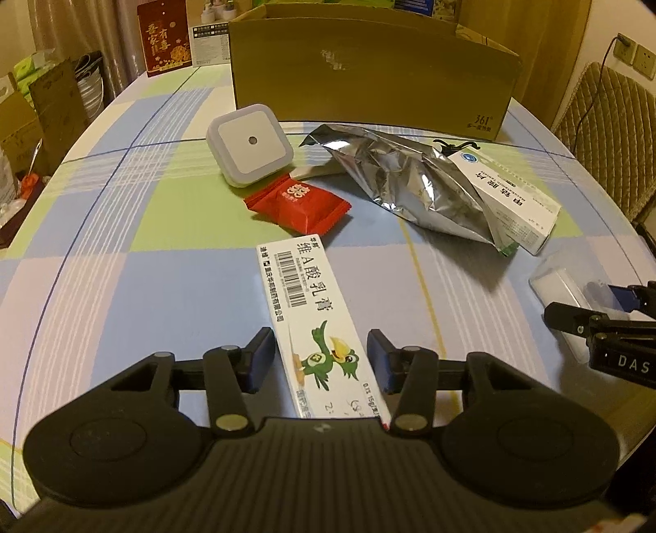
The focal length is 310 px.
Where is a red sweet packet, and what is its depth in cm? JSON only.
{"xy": [297, 201], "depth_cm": 21.2}
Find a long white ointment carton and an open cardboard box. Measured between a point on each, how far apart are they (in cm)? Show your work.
Long white ointment carton: pixel (316, 323), depth ≈ 14.9 cm
Open cardboard box: pixel (369, 78), depth ≈ 28.8 cm
Offset in the image plane ≈ 23.6 cm
Depth offset = 28.8 − 14.9 = 13.9 cm
Straight-line distance = √(offset in the image plane² + depth offset²) = √(23.6² + 13.9²) = 27.4 cm
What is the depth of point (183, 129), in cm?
32.8
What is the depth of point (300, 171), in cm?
26.5
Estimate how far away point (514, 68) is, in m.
0.254
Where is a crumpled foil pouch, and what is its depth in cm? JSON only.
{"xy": [414, 180], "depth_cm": 20.6}
